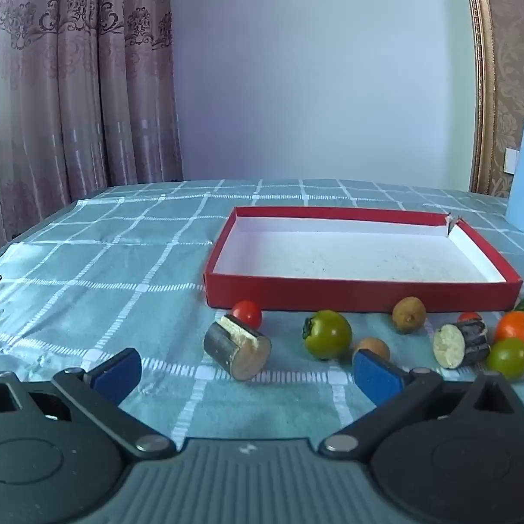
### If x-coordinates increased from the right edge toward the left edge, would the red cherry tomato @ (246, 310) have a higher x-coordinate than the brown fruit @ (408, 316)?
yes

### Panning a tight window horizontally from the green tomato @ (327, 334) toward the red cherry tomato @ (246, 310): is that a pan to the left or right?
left

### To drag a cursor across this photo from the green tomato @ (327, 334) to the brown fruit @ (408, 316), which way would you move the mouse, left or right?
right

